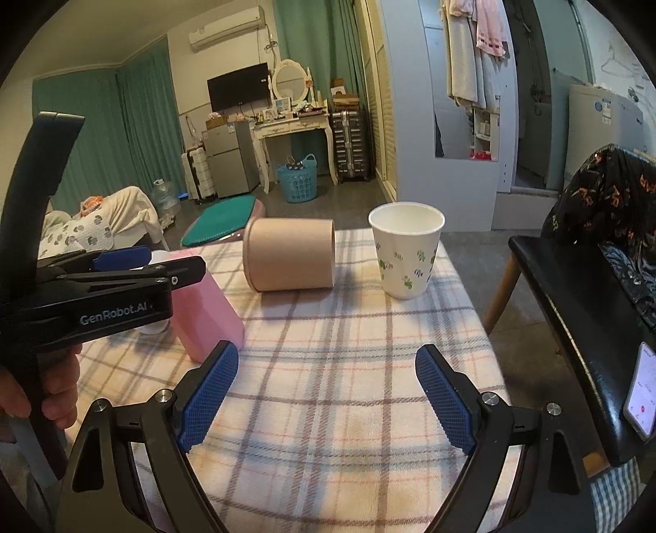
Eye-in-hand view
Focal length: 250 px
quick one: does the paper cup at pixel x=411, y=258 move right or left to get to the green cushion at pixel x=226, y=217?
Left.

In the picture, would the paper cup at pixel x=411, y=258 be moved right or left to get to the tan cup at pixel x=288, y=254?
Left.

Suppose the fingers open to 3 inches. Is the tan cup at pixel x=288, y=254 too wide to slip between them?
Yes.

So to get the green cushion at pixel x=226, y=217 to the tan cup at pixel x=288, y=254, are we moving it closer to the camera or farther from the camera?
Closer.

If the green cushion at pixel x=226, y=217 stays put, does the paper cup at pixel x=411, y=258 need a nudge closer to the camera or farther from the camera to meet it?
Farther.

